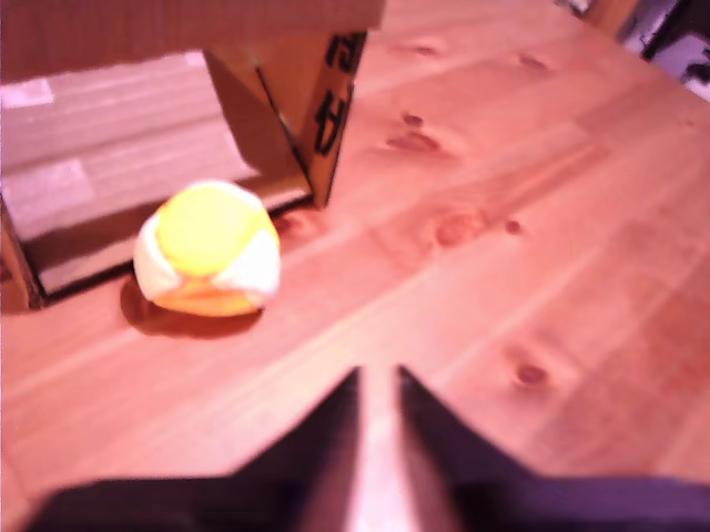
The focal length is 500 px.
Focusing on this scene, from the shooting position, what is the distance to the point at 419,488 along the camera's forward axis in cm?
9.8

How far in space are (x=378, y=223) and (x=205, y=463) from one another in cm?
15.7

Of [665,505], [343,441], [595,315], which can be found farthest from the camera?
[595,315]

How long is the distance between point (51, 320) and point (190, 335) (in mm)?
55

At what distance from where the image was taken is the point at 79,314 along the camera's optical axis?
0.211 m

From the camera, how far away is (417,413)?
99 millimetres

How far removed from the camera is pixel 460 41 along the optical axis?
0.457 metres

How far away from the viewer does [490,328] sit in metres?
0.258

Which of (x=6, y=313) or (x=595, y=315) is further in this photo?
(x=595, y=315)

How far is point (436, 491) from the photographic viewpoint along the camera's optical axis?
0.275 feet

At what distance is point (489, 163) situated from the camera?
0.348 metres

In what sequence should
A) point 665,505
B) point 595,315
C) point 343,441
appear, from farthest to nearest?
point 595,315 → point 343,441 → point 665,505

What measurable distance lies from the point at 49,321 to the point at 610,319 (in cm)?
27.8

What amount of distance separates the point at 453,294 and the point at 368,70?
21.1 cm

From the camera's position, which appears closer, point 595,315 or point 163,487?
point 163,487

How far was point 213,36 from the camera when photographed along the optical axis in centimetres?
16.7

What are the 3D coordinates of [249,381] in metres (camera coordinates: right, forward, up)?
(-0.046, 0.210, -0.047)

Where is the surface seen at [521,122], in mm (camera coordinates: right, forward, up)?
(128, 393, 116)

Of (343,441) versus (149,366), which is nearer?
(343,441)

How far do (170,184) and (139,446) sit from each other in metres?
0.119

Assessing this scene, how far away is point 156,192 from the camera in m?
0.236

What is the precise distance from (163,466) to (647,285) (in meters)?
0.282

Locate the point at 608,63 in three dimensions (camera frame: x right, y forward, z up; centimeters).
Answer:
(25.0, 50.2, 20.7)
